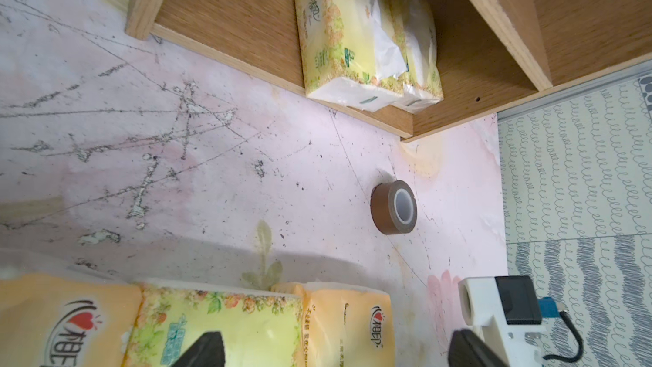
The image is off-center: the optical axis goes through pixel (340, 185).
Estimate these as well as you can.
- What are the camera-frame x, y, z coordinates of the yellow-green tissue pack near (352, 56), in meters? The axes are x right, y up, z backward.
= [0.013, 0.098, -0.245]
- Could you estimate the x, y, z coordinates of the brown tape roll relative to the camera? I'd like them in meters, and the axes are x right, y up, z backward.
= [0.061, -0.022, -0.319]
